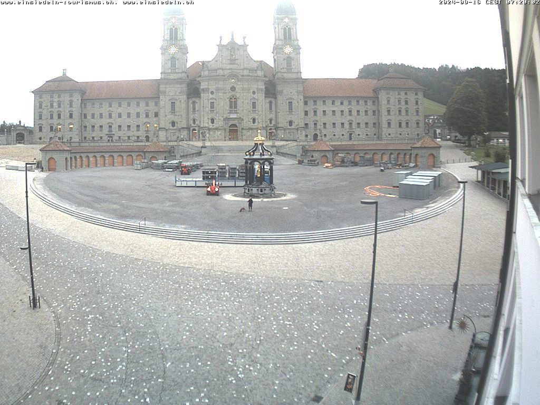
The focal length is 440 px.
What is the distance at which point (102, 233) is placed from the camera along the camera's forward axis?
29875 mm

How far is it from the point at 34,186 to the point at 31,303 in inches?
1177

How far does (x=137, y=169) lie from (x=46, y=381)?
57071 mm

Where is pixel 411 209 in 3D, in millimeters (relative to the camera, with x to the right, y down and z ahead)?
(11547, 581, 35906)

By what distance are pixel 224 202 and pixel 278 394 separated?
28.0m

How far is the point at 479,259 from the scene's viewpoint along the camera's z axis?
81.4 feet

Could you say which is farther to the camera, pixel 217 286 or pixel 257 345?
pixel 217 286

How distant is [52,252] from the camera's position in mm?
25844

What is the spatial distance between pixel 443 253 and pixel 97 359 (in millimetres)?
19709

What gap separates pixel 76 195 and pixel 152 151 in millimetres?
35022

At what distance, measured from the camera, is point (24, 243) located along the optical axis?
27.4 metres

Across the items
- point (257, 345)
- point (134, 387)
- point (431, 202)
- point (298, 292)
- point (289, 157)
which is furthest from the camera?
point (289, 157)

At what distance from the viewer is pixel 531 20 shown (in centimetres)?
501

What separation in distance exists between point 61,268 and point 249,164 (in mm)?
23745

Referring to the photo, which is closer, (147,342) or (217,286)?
(147,342)

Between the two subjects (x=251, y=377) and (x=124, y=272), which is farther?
(x=124, y=272)

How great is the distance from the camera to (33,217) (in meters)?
33.5

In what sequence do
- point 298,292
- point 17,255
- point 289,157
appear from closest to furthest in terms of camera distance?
point 298,292 → point 17,255 → point 289,157

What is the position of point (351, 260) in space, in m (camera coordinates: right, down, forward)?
(4.62, 3.28, 24.98)

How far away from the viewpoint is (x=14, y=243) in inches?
1085

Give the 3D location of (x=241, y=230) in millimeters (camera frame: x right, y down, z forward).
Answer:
(-1933, 1897, 30172)

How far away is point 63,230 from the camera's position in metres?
30.4

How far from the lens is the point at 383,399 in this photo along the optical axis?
41.0 ft
